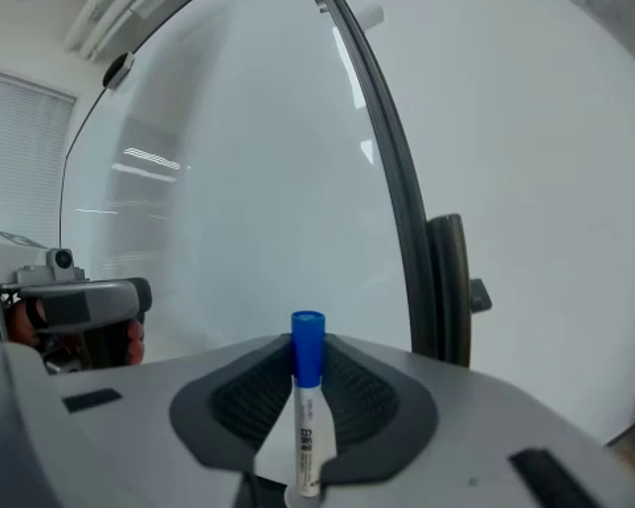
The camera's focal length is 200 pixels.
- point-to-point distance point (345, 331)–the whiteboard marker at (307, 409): 6.1 cm.
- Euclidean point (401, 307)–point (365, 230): 6.0 cm.
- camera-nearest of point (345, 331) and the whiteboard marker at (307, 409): The whiteboard marker at (307, 409).
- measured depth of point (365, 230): 13.8 cm.
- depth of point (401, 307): 13.6 cm.
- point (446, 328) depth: 12.1 cm.
